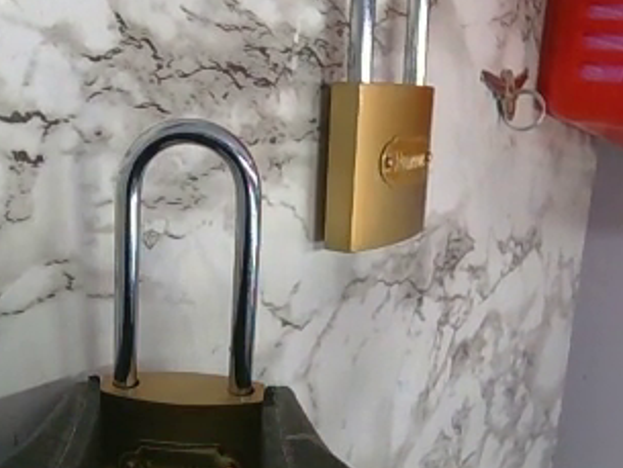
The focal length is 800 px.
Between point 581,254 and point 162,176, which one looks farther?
point 581,254

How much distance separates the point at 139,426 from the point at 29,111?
0.180 ft

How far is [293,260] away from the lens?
0.710ft

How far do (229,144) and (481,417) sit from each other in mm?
316

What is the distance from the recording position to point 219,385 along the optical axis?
14.4 centimetres

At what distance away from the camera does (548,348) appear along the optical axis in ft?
1.839

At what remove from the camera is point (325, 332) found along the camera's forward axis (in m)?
0.240

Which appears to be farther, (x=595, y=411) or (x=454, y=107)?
(x=595, y=411)

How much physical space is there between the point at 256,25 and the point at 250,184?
0.059 meters

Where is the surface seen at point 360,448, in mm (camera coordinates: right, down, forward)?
(17, 75, 277)

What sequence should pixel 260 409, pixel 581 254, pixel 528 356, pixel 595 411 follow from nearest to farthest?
pixel 260 409 → pixel 528 356 → pixel 581 254 → pixel 595 411

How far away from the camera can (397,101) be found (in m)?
0.228

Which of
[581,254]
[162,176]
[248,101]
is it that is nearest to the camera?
[162,176]

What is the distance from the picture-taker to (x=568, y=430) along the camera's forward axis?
27.14 inches

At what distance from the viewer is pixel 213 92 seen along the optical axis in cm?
17.5

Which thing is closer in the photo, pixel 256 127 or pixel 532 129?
pixel 256 127

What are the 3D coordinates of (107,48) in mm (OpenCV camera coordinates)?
(-37, -33, 144)

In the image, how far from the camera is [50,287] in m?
0.136

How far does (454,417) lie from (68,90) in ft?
0.936

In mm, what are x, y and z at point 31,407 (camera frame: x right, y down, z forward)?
(-49, 30, 134)

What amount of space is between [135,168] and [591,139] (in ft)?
1.704

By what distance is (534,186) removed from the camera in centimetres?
45.9

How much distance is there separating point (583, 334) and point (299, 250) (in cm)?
52.1
